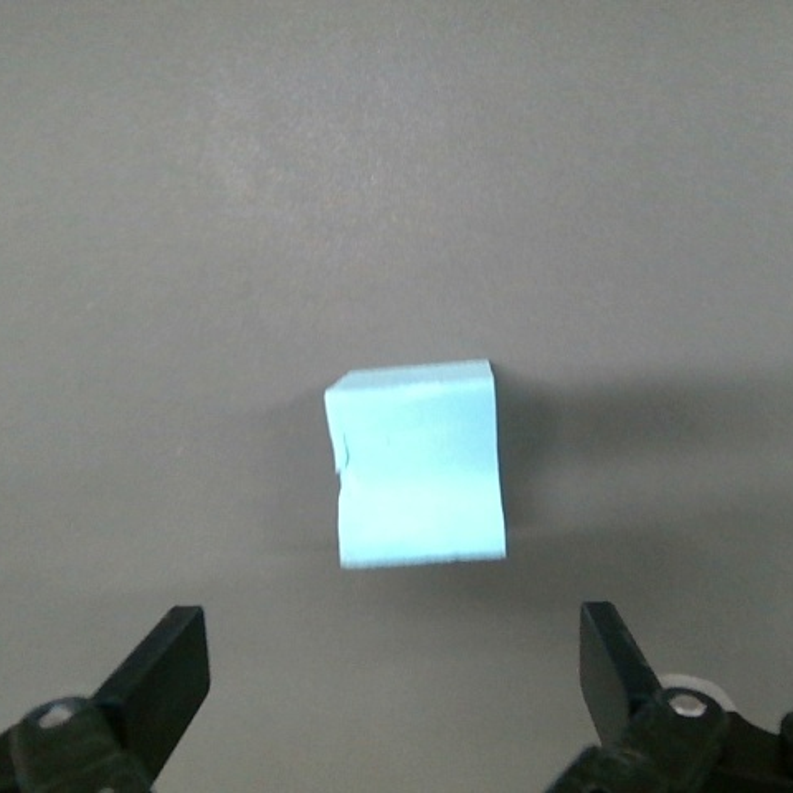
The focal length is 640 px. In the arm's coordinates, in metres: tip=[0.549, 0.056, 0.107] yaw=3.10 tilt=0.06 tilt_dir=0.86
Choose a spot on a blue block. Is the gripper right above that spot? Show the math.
Blue block: pixel (410, 428)
Where the gripper would land: (422, 511)
Offset right in the picture ~ 0.000 m
Offset up in the picture ~ 0.047 m
Picture right, in the arm's axes = (cos(yaw), sin(yaw)) = (cos(3.10), sin(3.10)) = (-0.999, 0.042)
Picture up, in the arm's axes = (-sin(yaw), cos(yaw)) = (-0.042, -0.999)
Move = offset right * picture right + offset up * picture up = 0.000 * (-0.999, 0.042) + 0.047 * (-0.042, -0.999) = (-0.002, -0.047) m
Target = tip + move = (0.549, 0.056) + (-0.002, -0.047) = (0.547, 0.009) m
Distance to move = sqrt((-0.002)**2 + (-0.047)**2) = 0.047 m
Lined up (within 0.02 m)? 0.047 >= 0.02, so no
